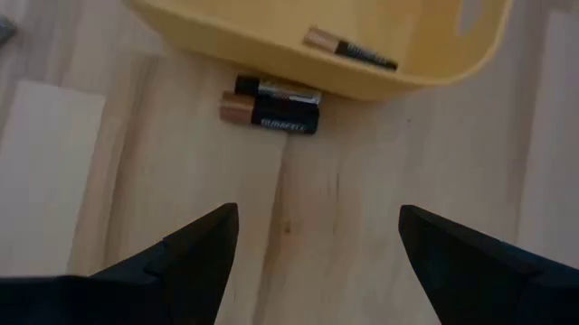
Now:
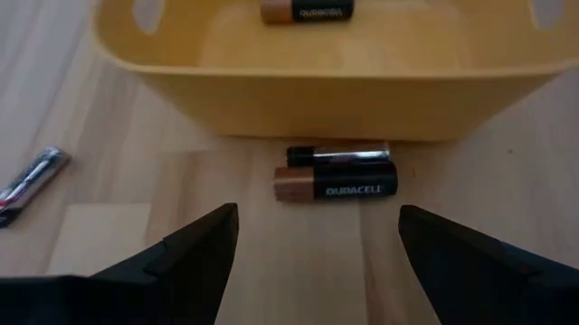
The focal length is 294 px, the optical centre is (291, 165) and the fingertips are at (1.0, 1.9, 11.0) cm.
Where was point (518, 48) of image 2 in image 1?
[443, 47]
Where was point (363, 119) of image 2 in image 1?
[306, 73]
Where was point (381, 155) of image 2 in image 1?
[312, 102]
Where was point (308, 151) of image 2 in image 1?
[254, 83]
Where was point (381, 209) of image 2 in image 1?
[303, 143]
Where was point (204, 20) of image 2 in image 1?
out of view
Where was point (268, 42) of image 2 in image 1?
out of view
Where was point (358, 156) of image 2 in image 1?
[294, 98]
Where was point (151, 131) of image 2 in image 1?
[108, 23]
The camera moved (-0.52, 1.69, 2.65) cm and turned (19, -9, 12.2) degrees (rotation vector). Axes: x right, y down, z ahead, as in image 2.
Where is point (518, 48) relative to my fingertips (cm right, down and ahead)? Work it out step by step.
Match in image 1: (443, 47)
Lens distortion: small
Corrected for the turn = (443, 47) rotated by (-19, 9, -12.2) degrees = (470, 111)
Disparity in y = 111 - 48 = 63 px
Pixels from centre = 111 - 165 = -54 px
Depth = (focal length · move down - pixels from centre · move ahead) / disparity = (294 · 1.69 - (-54) · 2.65) / 63 = (496.86 - (-143.1)) / 63 = 639.96 / 63 = 10.2 cm
Right of the camera = (x - centre x) · depth / focal length = (518 - 291) · 10.2 / 294 = 7.9 cm
Down from the camera = (y - centre y) · depth / focal length = (48 - 165) · 10.2 / 294 = -4.1 cm
From the fingertips = (right, down, depth) - fingertips = (7.9, -4.1, 10.2) - (1.0, 1.9, 11.0) = (6.9, -6.0, -0.8) cm
Between the fingers? no
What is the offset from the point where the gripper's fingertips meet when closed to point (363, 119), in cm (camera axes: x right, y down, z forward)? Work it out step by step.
Match in image 1: (306, 73)
Lens distortion: small
Corrected for the turn = (306, 73) rotated by (-19, 9, -12.2) degrees = (342, 166)
Disparity in y = 166 - 119 = 47 px
Pixels from centre = 166 - 165 = 1 px
Depth = (focal length · move down - pixels from centre · move ahead) / disparity = (294 · 1.69 - 1 · 2.65) / 47 = (496.86 - 2.65) / 47 = 494.21 / 47 = 10.5 cm
Right of the camera = (x - centre x) · depth / focal length = (363 - 291) · 10.5 / 294 = 2.6 cm
Down from the camera = (y - centre y) · depth / focal length = (119 - 165) · 10.5 / 294 = -1.6 cm
From the fingertips = (right, down, depth) - fingertips = (2.6, -1.6, 10.5) - (1.0, 1.9, 11.0) = (1.6, -3.5, -0.5) cm
Between the fingers? no
